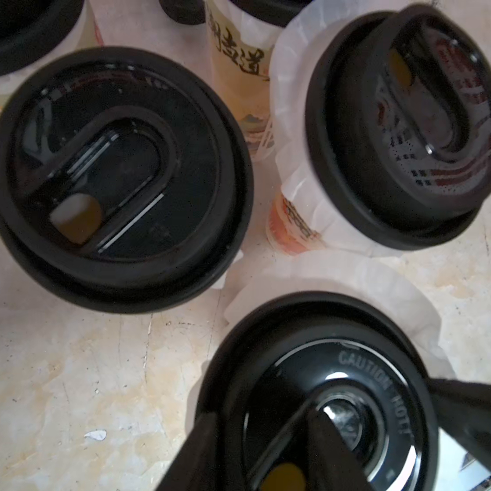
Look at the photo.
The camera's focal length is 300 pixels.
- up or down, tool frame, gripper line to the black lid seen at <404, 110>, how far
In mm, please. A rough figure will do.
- Up: 85 mm.
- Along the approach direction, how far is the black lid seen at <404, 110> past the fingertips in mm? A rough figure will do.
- 50 mm.
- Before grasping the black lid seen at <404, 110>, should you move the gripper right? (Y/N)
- Y.
